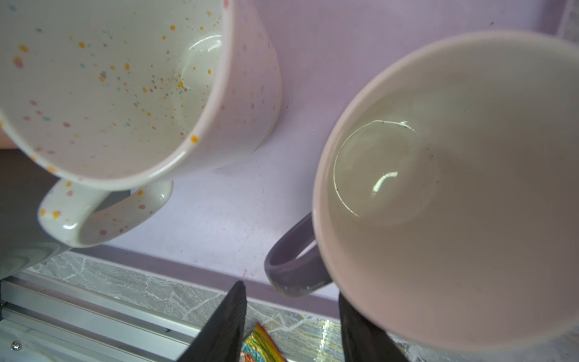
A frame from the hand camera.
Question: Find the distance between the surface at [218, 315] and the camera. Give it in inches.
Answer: Depth: 2.9 in.

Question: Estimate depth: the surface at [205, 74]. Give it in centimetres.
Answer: About 14.5 cm.

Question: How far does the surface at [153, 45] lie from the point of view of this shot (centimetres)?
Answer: Its depth is about 12.1 cm.

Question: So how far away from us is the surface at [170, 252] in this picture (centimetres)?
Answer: 17.2 cm from the camera.

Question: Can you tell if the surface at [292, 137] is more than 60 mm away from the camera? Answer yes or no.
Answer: yes

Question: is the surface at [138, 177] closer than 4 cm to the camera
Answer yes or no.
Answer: no

